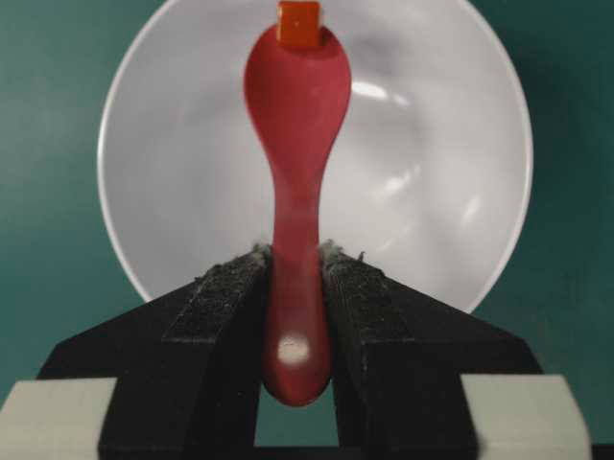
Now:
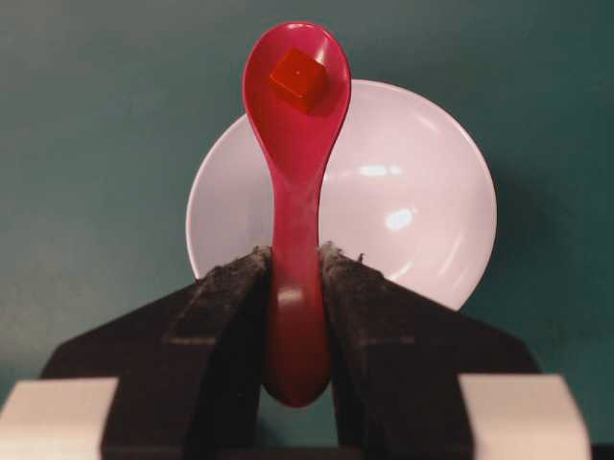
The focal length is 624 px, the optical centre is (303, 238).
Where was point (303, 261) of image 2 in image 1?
moved
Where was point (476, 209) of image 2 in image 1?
[502, 165]
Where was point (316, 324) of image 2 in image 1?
moved
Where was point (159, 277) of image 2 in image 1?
[83, 189]
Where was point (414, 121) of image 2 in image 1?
[431, 15]
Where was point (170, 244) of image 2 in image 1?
[93, 144]
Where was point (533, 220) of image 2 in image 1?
[571, 143]
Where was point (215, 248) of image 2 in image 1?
[144, 195]
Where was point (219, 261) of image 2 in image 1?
[150, 212]
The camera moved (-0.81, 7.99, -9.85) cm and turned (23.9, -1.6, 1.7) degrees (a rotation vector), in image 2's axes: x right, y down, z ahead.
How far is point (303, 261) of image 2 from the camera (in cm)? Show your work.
Match in image 1: it moved, so can't triangulate
Estimated depth ≈ 15.6 cm
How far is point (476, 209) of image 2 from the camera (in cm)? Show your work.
Match in image 1: (502, 165)
Lens distortion: small
Corrected for the turn = (502, 165) rotated by (-23.9, 1.6, -1.7) degrees = (531, 425)
Shift in y = 425 - 209 = 216 px
Pixels from centre = 425 - 238 = 187 px
Depth = (focal length * move down - pixels from centre * move ahead) / shift = (624 * 7.99 - 187 * (-9.85)) / 216 = (4985.76 - (-1841.95)) / 216 = 6827.71 / 216 = 31.6 cm
